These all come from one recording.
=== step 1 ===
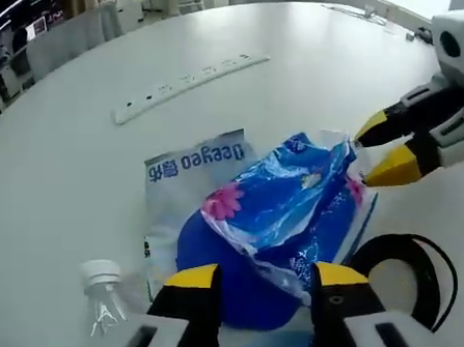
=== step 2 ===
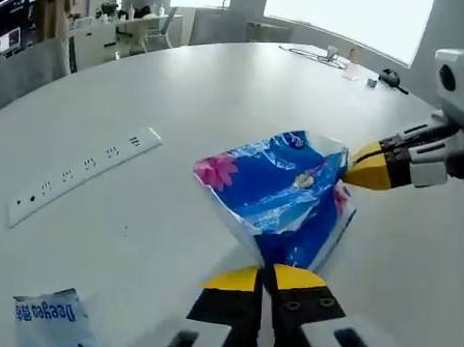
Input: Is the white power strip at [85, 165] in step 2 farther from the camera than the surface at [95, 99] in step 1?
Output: No
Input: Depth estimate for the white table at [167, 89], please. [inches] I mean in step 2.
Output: 19.0 inches
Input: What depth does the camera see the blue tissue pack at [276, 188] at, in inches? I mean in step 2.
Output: 5.7 inches
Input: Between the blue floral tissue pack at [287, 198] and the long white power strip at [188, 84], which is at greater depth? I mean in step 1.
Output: The long white power strip
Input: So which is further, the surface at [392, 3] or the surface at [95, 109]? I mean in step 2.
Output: The surface at [392, 3]
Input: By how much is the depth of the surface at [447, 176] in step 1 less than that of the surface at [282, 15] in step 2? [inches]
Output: 70.1 inches
